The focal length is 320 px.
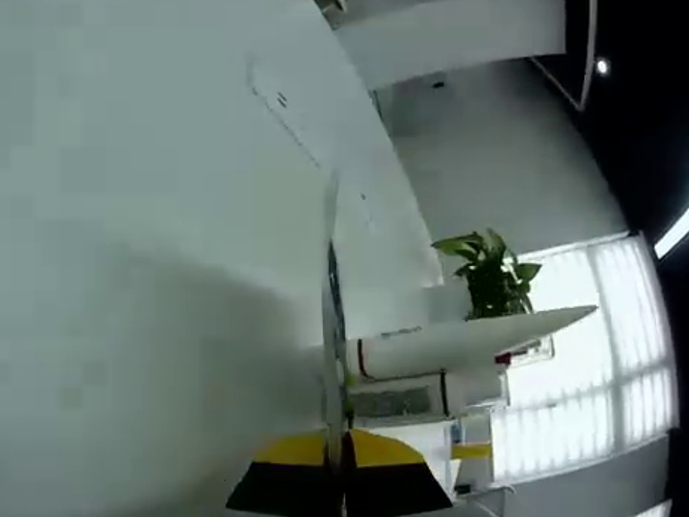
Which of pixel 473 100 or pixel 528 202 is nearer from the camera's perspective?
pixel 528 202

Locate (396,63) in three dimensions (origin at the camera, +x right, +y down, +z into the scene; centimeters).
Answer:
(43.6, -161.7, 222.4)

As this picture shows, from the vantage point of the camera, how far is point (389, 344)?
0.594 ft

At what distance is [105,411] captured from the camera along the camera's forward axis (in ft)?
0.233

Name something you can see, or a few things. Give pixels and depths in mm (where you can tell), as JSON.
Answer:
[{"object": "thin flat packet", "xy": [329, 311]}, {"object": "bright window", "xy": [576, 393]}, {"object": "green plant", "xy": [489, 266], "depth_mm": 883}, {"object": "white bottle", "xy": [441, 348], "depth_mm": 169}]

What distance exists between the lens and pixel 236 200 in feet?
0.564

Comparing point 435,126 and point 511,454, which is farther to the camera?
point 435,126

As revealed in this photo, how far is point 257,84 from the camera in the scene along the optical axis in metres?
0.227

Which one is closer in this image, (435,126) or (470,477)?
(470,477)

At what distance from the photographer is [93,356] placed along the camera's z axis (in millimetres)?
74

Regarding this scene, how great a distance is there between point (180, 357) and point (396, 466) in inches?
3.54

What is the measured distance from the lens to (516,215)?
2.276m

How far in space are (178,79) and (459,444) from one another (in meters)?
1.046

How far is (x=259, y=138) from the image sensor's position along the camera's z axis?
21.2 cm

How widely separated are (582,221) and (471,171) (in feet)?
3.491

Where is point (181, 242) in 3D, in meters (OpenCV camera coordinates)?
(-0.071, -0.008, 0.126)

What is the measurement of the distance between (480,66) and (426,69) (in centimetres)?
119.4

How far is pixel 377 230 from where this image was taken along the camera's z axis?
46.8 centimetres
